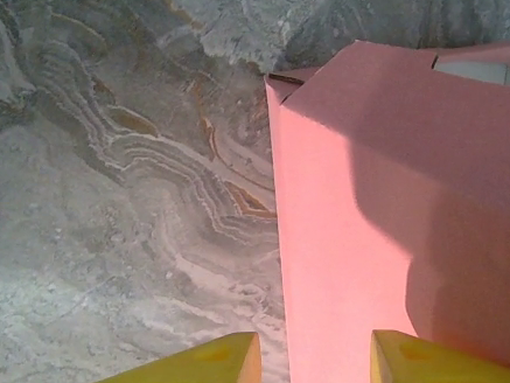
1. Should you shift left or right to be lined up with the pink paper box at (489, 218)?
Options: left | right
right
